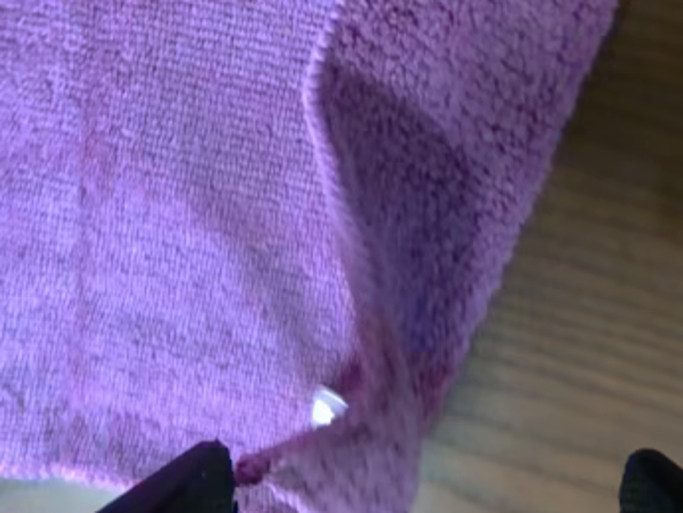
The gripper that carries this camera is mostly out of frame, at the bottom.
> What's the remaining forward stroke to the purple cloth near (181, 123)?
6.0cm.
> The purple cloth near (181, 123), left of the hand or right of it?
Left.
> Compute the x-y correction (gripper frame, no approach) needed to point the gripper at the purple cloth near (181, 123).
Left 5.0cm, then up 4.2cm.
